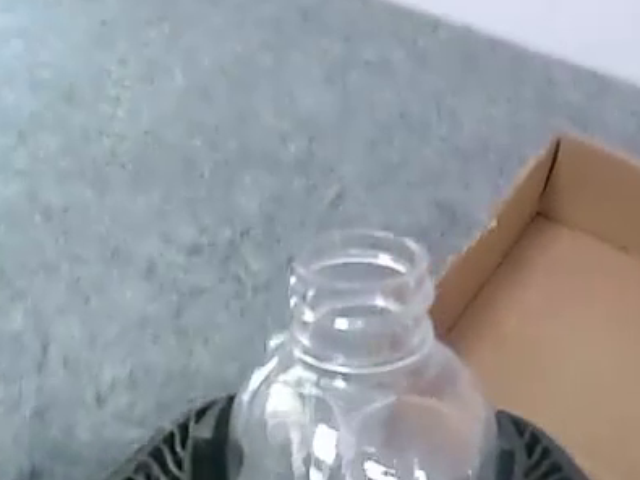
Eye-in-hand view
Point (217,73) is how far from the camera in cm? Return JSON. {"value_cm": 46.6}
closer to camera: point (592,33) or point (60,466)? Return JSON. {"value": "point (60,466)"}
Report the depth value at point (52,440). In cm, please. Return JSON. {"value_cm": 30.7}
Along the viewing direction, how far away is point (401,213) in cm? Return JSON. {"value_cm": 39.0}
